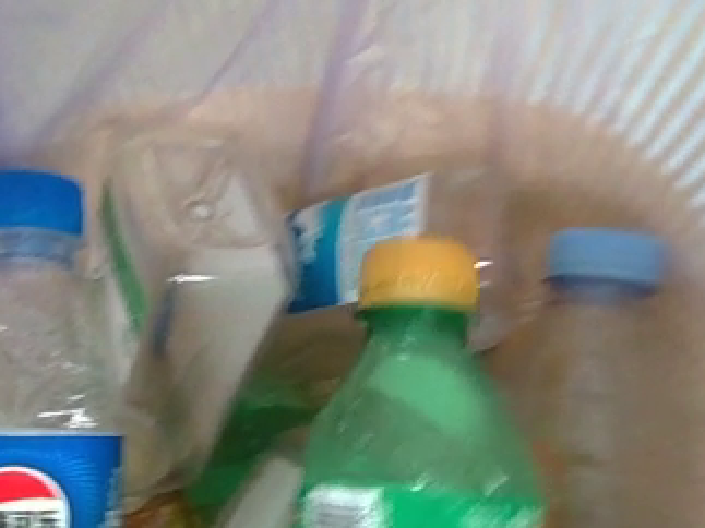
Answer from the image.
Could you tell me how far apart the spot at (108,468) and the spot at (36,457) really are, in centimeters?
2.0 centimeters.
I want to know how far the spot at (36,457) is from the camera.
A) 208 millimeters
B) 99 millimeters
A) 208 millimeters
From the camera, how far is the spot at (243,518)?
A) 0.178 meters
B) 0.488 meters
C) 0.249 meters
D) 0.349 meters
C) 0.249 meters
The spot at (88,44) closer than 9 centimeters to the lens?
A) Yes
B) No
B) No
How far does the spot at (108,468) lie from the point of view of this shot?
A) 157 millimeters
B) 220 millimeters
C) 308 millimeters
B) 220 millimeters
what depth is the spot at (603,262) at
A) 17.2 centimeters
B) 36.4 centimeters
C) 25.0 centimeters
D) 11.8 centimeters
C) 25.0 centimeters
